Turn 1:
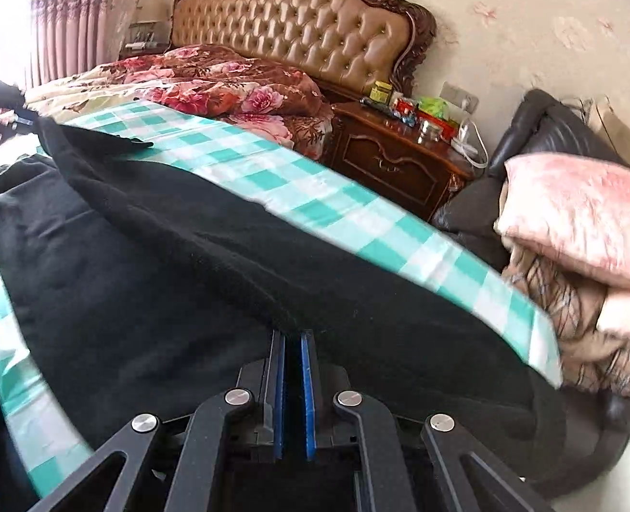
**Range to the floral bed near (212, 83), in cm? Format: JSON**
{"estimate_cm": 101.2}

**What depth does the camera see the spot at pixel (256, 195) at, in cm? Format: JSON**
{"estimate_cm": 43.7}

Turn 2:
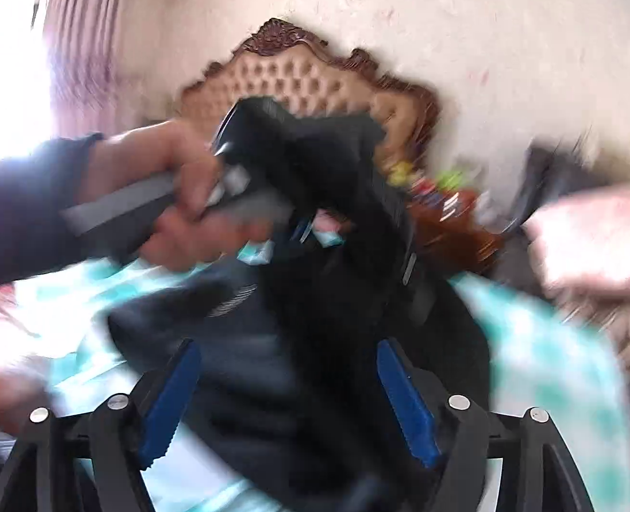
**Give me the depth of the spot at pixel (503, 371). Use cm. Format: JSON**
{"estimate_cm": 32.3}

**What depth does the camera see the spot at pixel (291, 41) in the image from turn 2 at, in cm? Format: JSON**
{"estimate_cm": 150.6}

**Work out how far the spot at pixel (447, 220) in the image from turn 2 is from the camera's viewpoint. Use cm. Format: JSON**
{"estimate_cm": 110.3}

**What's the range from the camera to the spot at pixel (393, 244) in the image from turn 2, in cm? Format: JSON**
{"estimate_cm": 19.0}

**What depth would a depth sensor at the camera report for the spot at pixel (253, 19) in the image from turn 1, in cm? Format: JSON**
{"estimate_cm": 141.5}

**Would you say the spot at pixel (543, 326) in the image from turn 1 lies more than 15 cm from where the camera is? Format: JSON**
{"estimate": true}

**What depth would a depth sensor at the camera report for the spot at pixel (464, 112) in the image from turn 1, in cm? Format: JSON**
{"estimate_cm": 114.0}

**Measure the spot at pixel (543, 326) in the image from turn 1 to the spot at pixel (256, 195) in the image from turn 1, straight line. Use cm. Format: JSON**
{"estimate_cm": 51.3}

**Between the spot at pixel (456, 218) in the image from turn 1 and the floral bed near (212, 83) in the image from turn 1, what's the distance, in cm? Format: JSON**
{"estimate_cm": 103.5}

